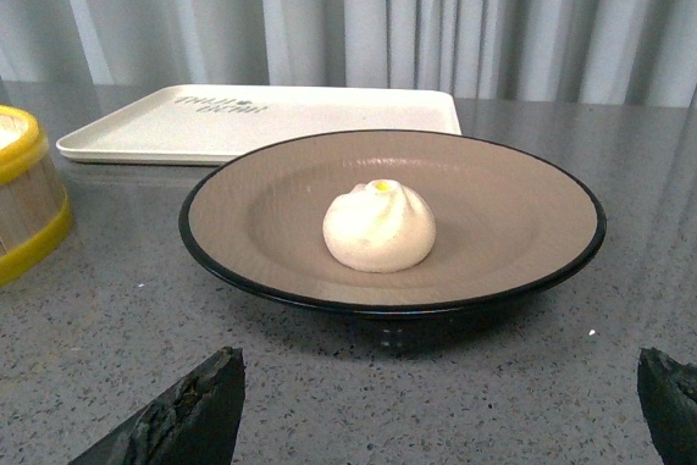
> Which sideways direction should the gripper take to line up with the round plate at (x=519, y=223)?
right
> Going by the photo, to move the round plate at (x=519, y=223) to where the cream-white bun is, would you go right or left?
left
> Is 10 centimeters forward too short, in the sense that the gripper's fingertips would stop short of the round plate at (x=519, y=223)? Reply YES or NO.
YES
> Does 20 centimeters of forward motion undershoot the cream-white bun, in terms of where the gripper's fingertips end up? Reply YES or NO.
NO
